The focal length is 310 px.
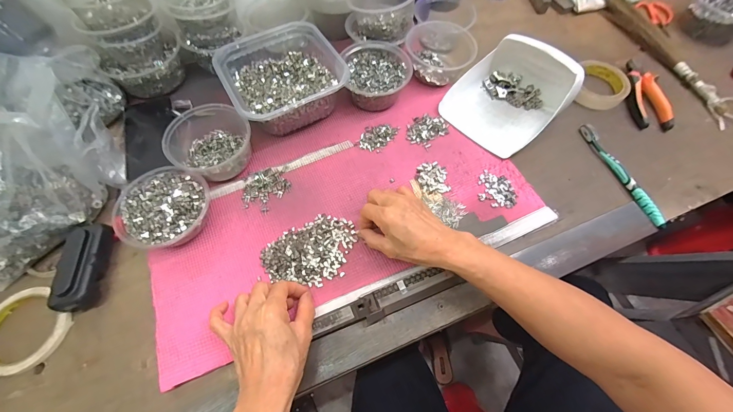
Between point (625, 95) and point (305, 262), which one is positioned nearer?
point (305, 262)

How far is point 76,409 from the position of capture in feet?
1.11

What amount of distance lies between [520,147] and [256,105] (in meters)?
0.40

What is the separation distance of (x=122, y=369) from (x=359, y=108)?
47.2 cm

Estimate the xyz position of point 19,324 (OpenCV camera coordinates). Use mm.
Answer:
(-423, 145, 380)

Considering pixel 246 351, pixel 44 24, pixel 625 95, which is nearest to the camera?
pixel 246 351

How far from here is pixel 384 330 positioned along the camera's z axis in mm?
376

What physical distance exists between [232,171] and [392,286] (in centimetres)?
27.3

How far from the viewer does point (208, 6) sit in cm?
50.1

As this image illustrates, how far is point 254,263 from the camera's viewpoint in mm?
405

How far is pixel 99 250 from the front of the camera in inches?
15.86

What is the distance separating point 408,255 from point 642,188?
0.37 metres

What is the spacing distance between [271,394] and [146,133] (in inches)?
21.46

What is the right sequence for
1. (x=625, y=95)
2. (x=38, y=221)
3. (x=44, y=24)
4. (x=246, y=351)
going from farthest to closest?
(x=625, y=95) → (x=44, y=24) → (x=38, y=221) → (x=246, y=351)

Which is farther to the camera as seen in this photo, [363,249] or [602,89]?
[602,89]

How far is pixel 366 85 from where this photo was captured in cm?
48.9

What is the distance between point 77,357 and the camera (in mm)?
368

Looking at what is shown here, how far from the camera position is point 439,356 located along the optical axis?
3.213ft

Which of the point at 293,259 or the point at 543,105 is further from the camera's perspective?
the point at 543,105

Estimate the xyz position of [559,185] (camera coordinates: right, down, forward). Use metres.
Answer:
(0.288, -0.031, 0.467)

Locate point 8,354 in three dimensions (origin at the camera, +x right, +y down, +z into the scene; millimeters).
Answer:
(-416, 172, 362)

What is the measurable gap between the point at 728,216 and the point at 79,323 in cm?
156.3

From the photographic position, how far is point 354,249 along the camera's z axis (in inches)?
16.20
